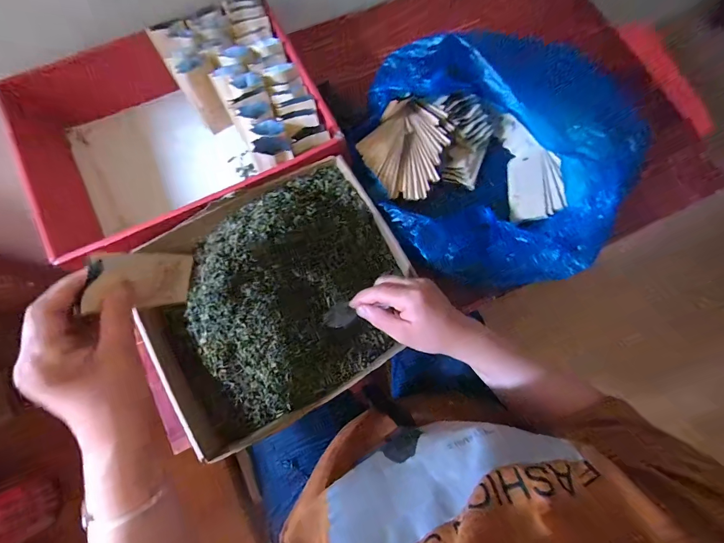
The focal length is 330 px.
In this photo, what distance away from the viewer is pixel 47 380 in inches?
8.95

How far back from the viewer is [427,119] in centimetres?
49.3

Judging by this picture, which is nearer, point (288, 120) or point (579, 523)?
point (579, 523)

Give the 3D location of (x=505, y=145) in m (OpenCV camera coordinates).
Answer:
(0.250, -0.219, 0.570)

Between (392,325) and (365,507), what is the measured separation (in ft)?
0.551

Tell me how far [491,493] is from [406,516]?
0.073 meters

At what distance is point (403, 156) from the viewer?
1.616ft

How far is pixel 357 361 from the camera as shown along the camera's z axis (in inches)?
16.26

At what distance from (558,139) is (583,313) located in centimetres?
24.5

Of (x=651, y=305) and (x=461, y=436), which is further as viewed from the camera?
(x=651, y=305)

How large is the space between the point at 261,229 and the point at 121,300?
6.26 inches

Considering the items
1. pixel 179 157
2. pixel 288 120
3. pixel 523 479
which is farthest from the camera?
pixel 179 157

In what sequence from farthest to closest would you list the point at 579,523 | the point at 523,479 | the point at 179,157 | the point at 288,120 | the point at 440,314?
1. the point at 179,157
2. the point at 288,120
3. the point at 440,314
4. the point at 523,479
5. the point at 579,523

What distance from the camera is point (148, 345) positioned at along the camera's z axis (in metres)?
0.390

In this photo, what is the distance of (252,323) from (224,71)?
354mm

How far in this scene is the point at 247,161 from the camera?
530 mm

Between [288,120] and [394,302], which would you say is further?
[288,120]

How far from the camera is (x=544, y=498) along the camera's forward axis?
0.219 metres

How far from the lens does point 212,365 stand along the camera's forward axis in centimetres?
40.6

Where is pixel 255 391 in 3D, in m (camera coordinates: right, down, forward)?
(-0.134, 0.150, 0.409)

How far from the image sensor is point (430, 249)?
440 mm

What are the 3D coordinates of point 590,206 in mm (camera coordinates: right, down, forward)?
(302, -85, 432)

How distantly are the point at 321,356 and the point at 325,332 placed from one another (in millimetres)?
32
